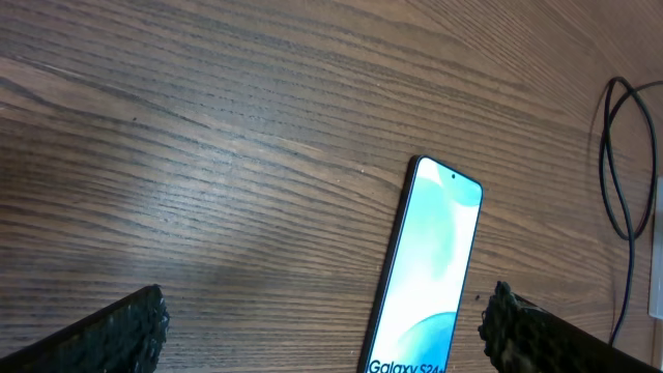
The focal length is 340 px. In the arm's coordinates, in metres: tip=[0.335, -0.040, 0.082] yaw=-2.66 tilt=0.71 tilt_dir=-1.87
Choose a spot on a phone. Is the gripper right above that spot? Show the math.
Phone: at (408, 337)
Where the gripper would land: (237, 254)
Error right in the image ~ 0.114 m
Error up in the image ~ -0.064 m
Image right, in the arm's axes = (cos(yaw), sin(yaw)) = (cos(-2.66), sin(-2.66)) = (-0.886, -0.463)
Image up, in the arm's axes = (-sin(yaw), cos(yaw)) = (0.463, -0.886)
Move = error right * image right + error up * image up = 0.114 * (-0.886, -0.463) + (-0.064) * (0.463, -0.886) = (-0.131, 0.004) m
Goal = tip + move = (0.335, -0.040) + (-0.131, 0.004) = (0.204, -0.036) m
Length of the move = sqrt((-0.131)**2 + 0.004**2) = 0.131 m
Lined up (within 0.02 m)? 0.131 >= 0.02, so no
